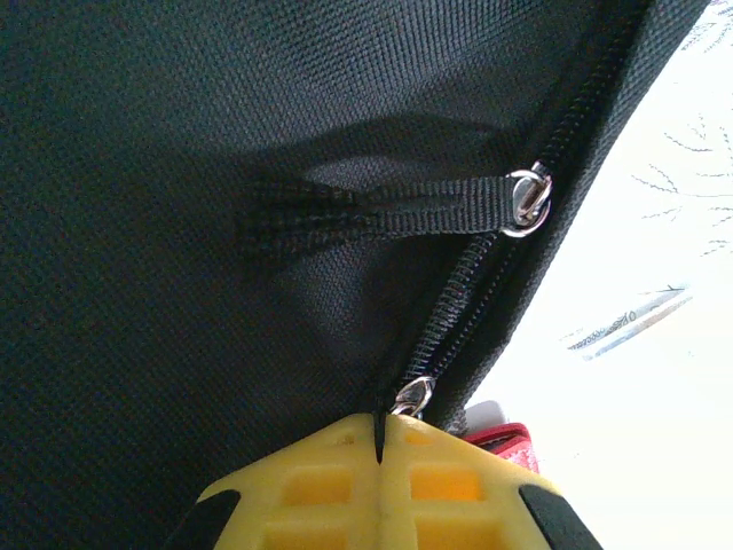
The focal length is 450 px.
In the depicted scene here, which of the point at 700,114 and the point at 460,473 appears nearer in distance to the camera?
the point at 460,473

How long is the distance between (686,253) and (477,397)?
0.106 meters

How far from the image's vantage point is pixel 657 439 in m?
0.213

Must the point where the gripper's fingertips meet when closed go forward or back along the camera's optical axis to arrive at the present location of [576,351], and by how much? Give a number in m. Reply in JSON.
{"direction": "forward", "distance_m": 0.089}

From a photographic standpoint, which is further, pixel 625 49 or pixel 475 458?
pixel 625 49

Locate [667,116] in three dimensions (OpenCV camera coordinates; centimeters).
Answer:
(10.8, -5.8, 16.1)

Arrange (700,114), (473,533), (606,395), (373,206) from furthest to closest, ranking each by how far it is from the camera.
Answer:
1. (606,395)
2. (700,114)
3. (373,206)
4. (473,533)

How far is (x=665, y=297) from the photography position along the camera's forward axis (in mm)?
187

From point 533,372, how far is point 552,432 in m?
0.035

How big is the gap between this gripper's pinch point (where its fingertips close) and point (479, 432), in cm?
9.4

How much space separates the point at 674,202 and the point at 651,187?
0.046 ft

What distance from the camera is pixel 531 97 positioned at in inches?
5.18

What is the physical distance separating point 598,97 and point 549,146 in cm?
2.0

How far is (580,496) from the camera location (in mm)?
212

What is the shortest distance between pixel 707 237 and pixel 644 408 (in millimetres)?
81

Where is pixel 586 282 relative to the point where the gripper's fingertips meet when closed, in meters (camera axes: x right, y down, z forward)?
(0.083, -0.032, 0.081)

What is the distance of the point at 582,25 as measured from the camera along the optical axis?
13.0cm

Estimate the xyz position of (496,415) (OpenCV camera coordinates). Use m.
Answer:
(0.052, 0.057, 0.182)

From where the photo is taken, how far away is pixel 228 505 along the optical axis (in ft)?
0.200

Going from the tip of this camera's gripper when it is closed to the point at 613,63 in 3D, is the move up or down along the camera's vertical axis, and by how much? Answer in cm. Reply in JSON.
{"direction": "up", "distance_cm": 9.6}

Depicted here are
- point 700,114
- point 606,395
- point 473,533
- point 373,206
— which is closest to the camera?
point 473,533

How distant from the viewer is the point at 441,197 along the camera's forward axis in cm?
11.3

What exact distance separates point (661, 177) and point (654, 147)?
13mm

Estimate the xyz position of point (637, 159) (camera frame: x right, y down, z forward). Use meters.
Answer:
(0.099, -0.043, 0.163)

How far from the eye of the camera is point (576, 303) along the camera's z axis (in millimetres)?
176

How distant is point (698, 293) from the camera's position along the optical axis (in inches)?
7.50

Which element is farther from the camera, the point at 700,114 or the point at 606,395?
the point at 606,395
